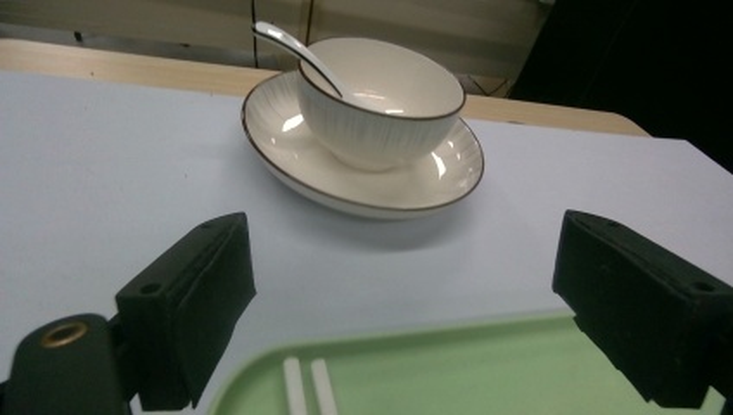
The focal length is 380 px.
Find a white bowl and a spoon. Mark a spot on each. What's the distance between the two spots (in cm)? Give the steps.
White bowl: pixel (382, 132), depth ≈ 21.9 cm
Spoon: pixel (265, 30), depth ≈ 22.6 cm
Difference across the image ≈ 9.5 cm
Depth difference = 22.6 − 21.9 = 0.7 cm
Distance = √(difference across the image² + depth difference²) = √(9.5² + 0.7²) = 9.5 cm
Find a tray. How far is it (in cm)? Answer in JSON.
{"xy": [510, 367], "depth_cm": 19.6}
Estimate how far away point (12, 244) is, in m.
0.184
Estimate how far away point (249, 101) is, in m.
0.268
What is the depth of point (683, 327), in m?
0.062
